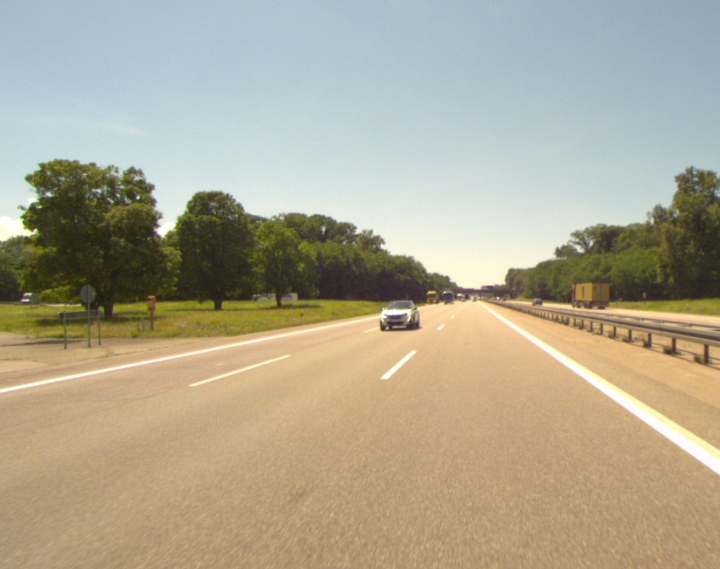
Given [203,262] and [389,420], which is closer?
[389,420]

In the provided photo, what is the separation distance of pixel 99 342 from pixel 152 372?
15.1 metres

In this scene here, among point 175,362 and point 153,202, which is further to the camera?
point 153,202

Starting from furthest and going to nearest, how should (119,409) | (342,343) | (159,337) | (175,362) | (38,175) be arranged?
(38,175) > (159,337) > (342,343) > (175,362) > (119,409)

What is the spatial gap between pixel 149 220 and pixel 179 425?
42.3m

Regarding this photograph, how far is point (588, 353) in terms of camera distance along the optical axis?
14630 millimetres

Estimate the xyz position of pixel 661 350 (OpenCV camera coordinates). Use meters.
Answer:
(8.56, 1.86, 14.58)

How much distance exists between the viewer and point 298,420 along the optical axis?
8.33 metres

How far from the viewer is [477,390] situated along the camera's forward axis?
9.69 metres

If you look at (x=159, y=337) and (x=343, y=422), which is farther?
(x=159, y=337)

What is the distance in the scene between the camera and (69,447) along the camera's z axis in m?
7.81

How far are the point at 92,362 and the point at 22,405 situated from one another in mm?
8758

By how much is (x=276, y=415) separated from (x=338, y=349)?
11.1 meters

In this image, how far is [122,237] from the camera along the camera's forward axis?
161 ft

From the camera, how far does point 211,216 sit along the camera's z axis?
84482 millimetres

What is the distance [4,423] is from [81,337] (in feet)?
80.2

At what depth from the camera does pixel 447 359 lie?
49.0 ft

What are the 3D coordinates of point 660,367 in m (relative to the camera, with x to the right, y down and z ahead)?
(6.59, 1.81, 11.26)

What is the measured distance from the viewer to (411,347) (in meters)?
19.4

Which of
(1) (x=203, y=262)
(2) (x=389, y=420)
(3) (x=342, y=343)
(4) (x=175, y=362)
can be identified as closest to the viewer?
(2) (x=389, y=420)

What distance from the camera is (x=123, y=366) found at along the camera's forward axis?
18.1m

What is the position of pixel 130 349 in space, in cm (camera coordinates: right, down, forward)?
(-875, 266, 2492)

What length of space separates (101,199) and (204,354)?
3425 centimetres
